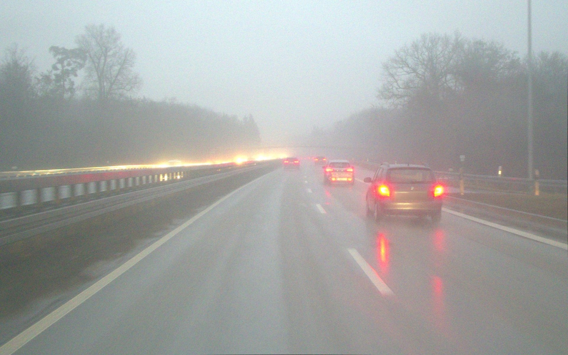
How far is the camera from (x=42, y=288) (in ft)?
38.3

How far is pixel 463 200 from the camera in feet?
76.5

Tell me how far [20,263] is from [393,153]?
10.9 m

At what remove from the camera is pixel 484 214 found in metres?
23.2

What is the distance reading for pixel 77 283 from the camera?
12.2 m

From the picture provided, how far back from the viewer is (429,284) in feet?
76.8

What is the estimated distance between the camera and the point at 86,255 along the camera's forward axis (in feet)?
51.3

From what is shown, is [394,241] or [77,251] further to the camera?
[394,241]

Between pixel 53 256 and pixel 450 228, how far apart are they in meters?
10.8

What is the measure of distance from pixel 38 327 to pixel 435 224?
15417mm

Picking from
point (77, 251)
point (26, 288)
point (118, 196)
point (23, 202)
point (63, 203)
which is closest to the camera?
point (26, 288)

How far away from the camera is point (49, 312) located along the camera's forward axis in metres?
9.84

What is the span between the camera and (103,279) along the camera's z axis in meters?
12.8

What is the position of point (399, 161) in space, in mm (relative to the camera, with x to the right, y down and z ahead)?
(2720, -284, 23444)

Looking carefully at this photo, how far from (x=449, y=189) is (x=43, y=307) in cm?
1438

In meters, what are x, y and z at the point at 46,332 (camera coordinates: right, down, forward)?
(-2.05, 1.37, 8.81)

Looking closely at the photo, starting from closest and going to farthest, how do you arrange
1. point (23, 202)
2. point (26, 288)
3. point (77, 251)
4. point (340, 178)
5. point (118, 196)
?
point (26, 288) → point (23, 202) → point (77, 251) → point (118, 196) → point (340, 178)

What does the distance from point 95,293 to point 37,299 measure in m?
0.74

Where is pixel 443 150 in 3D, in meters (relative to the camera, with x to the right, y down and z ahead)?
(3.70, -0.53, 23.28)

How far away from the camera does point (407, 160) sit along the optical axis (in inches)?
918

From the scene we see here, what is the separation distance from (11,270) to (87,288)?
2.34 metres

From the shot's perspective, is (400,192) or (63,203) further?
(400,192)

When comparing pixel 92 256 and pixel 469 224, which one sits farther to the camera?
pixel 469 224
